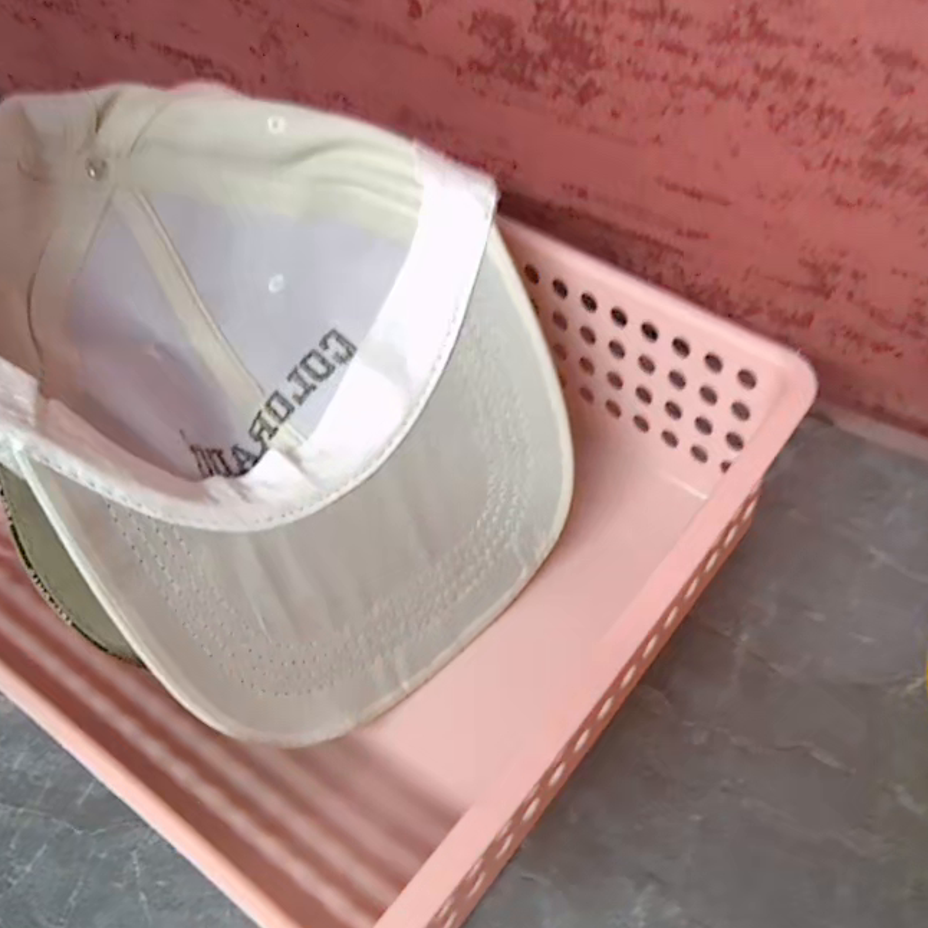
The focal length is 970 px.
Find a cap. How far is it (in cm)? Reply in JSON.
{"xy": [193, 296], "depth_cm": 39.3}
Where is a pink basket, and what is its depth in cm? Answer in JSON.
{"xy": [365, 835], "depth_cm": 33.6}
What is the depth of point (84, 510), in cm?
28.6
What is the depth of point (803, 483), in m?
0.432
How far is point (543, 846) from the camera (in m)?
0.344
